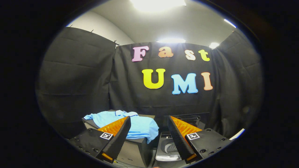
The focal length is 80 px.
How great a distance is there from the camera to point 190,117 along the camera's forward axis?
408 millimetres

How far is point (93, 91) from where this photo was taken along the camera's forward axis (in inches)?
27.23

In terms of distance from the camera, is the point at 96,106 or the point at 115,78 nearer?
the point at 96,106

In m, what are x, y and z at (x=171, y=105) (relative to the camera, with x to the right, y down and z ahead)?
(0.251, 0.296, 0.934)

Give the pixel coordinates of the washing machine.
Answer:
[167,149]

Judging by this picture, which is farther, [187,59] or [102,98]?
[187,59]

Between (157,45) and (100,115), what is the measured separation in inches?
49.26

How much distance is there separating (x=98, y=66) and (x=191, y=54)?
1.350m

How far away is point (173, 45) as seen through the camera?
1026 millimetres

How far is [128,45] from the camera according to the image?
41.18 inches

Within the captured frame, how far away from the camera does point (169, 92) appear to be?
96.1 centimetres

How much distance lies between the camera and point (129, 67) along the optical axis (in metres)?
0.996

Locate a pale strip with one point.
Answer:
(237, 134)

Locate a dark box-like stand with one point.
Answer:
[135,148]

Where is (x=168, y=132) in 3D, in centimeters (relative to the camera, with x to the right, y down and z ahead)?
(13.3, 43.9, 47.3)

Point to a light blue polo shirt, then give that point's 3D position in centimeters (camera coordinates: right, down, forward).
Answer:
[140, 124], at (-5.1, 20.4, 29.5)

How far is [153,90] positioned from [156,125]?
2.197 ft

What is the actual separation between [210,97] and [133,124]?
107.0cm

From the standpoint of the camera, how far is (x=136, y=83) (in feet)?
3.265

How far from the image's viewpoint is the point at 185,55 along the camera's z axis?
97.3 centimetres
